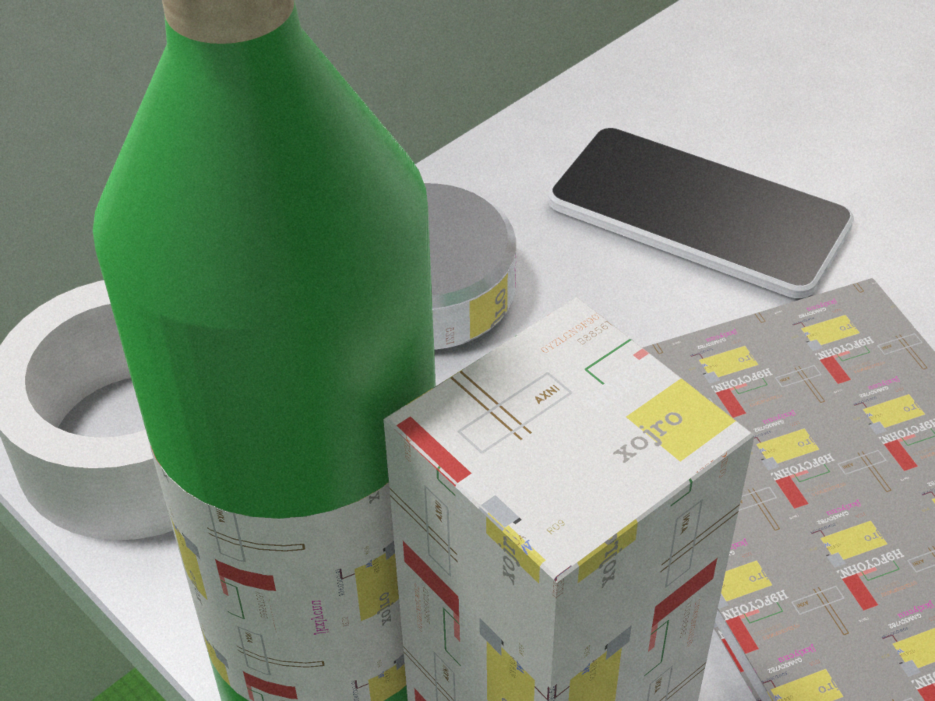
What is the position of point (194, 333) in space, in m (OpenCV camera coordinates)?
(-0.067, -0.004, 0.350)

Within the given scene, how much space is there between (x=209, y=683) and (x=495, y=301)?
21.6cm

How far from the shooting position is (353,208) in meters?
0.348

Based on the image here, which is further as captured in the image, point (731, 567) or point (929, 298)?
point (929, 298)

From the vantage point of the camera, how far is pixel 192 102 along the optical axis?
13.00 inches

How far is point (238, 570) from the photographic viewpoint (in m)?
0.427

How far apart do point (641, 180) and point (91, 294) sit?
0.281 meters

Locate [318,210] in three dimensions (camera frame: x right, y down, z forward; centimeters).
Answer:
(-3.6, -3.4, 34.2)

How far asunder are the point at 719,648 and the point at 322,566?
196 mm

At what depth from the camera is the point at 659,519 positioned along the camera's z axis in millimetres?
365

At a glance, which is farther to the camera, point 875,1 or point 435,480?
point 875,1

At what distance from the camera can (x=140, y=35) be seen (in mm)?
1007

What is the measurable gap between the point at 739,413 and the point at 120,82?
0.588 metres

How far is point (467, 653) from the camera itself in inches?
16.55

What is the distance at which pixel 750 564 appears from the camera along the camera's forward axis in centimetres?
55.8

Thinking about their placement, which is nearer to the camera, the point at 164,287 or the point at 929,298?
the point at 164,287

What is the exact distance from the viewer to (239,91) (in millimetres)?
327

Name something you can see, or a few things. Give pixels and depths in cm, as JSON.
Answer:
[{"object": "phone", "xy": [703, 211], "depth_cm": 70.9}]
